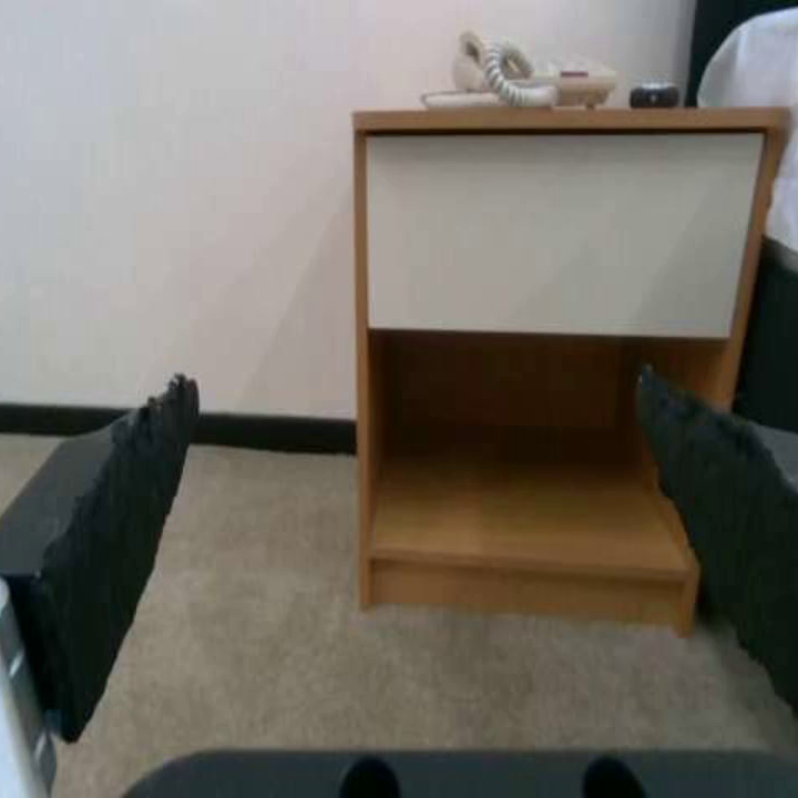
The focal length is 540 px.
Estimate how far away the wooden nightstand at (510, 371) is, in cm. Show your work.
True span ≈ 38.3 cm
Endpoints: (357, 371), (737, 371)
Apparent span = 737 - 357 = 380 px
Depth = focal length × true span / apparent span = 540 × 38.3 / 380 = 54.4 cm
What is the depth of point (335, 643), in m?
0.629
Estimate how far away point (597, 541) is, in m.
0.648
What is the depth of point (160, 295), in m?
0.921
